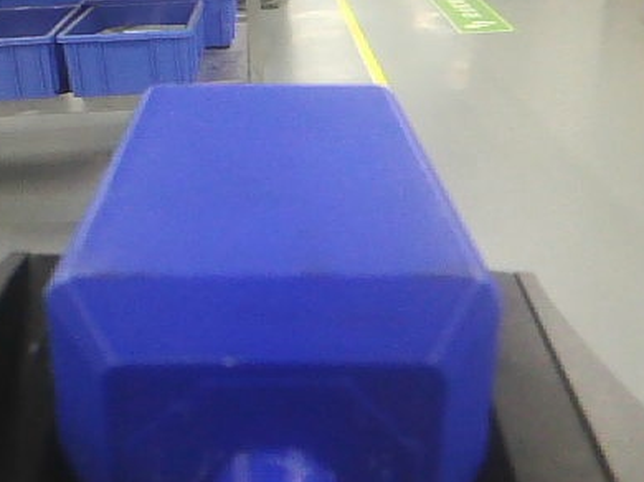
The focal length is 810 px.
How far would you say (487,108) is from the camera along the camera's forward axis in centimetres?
280.6

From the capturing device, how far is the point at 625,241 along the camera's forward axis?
2.081 metres

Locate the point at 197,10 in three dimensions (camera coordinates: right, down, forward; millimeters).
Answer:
(-333, -617, 2136)

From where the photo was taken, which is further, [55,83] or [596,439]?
[55,83]

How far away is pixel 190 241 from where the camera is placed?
83 millimetres

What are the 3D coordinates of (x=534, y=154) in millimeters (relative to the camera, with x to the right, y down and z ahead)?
(625, -260, 2500)

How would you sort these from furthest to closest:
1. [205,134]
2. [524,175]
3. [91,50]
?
[524,175] → [91,50] → [205,134]

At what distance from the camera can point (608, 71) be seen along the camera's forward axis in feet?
10.047

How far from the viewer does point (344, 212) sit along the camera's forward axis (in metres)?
0.090

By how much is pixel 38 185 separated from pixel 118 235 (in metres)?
2.421

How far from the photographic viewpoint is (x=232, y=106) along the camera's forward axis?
0.121m

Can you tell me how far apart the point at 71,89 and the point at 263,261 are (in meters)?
2.028

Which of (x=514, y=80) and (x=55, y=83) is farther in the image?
(x=514, y=80)

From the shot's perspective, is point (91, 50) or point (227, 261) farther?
point (91, 50)

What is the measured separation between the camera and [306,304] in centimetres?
7.6

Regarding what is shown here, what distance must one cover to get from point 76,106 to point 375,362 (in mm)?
2063

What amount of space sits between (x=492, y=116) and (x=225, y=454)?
2.753m

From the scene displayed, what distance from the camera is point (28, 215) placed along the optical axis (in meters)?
2.215

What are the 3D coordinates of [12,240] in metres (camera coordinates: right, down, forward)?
(-0.812, 0.001, 2.113)

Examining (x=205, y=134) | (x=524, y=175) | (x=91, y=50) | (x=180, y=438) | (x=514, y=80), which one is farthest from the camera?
(x=514, y=80)

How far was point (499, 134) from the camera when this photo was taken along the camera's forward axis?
262.0cm

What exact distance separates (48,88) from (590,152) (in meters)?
1.565
